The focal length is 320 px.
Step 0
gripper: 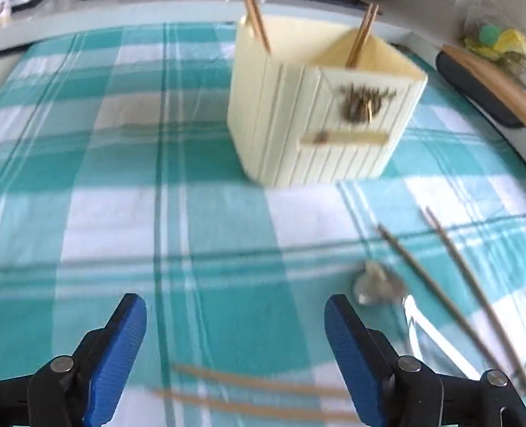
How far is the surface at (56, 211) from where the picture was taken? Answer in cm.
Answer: 24.3 cm
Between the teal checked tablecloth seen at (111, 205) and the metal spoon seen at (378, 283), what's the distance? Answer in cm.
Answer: 23.2 cm
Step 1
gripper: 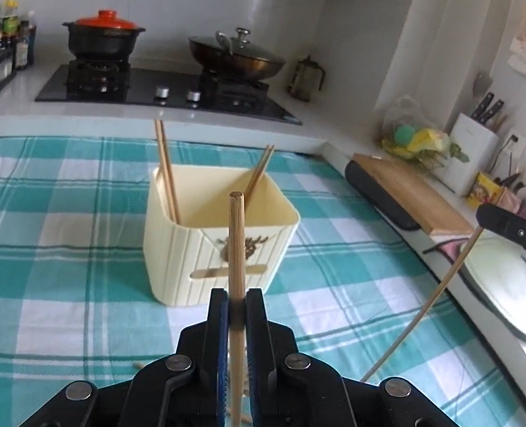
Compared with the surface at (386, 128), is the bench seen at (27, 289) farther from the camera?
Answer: no
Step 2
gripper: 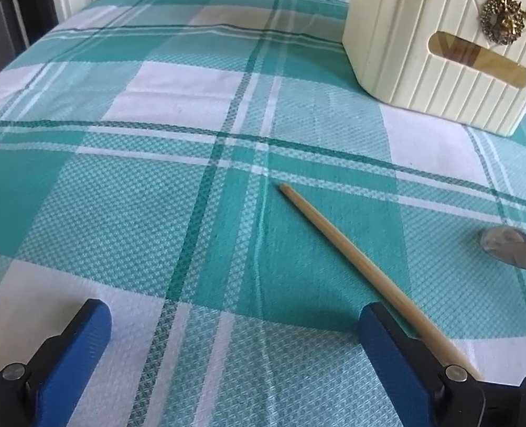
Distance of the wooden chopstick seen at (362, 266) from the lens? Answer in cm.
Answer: 12.9 cm
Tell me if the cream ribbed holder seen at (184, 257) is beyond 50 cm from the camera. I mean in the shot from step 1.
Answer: no
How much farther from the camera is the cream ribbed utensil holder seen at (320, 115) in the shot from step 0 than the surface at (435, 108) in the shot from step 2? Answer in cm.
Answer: 3.8 cm
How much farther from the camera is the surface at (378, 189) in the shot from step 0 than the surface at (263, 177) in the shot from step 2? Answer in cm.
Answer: 17.4 cm
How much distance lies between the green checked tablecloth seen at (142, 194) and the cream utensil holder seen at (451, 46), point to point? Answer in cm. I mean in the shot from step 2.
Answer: 21.2 cm
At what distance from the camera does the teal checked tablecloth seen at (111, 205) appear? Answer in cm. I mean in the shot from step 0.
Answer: 25.9 cm
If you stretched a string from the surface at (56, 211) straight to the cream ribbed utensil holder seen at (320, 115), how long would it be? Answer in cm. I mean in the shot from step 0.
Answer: 24.0 cm
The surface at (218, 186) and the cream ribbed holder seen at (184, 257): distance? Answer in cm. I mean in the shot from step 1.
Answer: 13.7 cm
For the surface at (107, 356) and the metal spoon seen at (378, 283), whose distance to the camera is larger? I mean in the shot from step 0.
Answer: the metal spoon seen at (378, 283)
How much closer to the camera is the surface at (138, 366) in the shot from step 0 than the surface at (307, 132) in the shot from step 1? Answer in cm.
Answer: 73.2 cm
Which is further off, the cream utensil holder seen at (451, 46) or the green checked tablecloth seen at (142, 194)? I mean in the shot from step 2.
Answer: the cream utensil holder
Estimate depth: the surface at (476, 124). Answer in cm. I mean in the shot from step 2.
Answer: 21.3 cm
